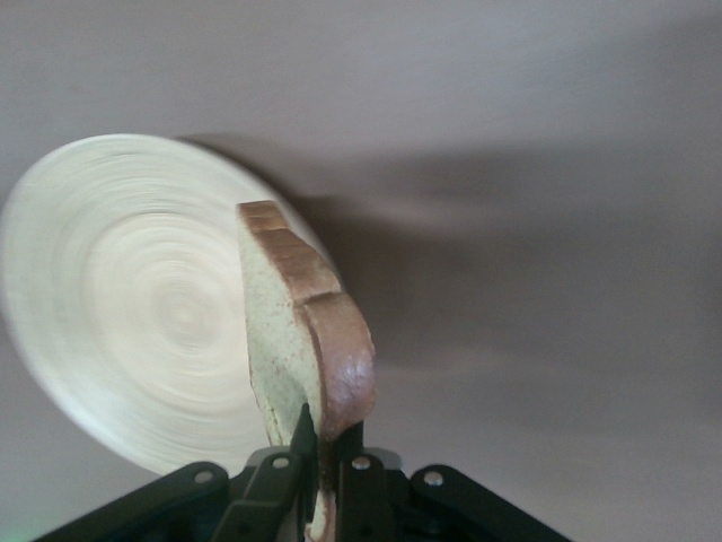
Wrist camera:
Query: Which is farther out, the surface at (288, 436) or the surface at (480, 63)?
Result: the surface at (480, 63)
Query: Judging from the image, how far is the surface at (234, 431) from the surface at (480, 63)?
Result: 0.348 m
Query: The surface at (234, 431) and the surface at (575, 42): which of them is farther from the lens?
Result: the surface at (234, 431)
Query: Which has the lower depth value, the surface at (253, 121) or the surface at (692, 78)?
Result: the surface at (692, 78)
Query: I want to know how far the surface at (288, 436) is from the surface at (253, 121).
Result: 0.223 m
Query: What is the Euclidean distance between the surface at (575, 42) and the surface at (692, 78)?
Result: 0.068 m
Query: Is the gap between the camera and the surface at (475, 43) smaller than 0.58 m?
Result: yep
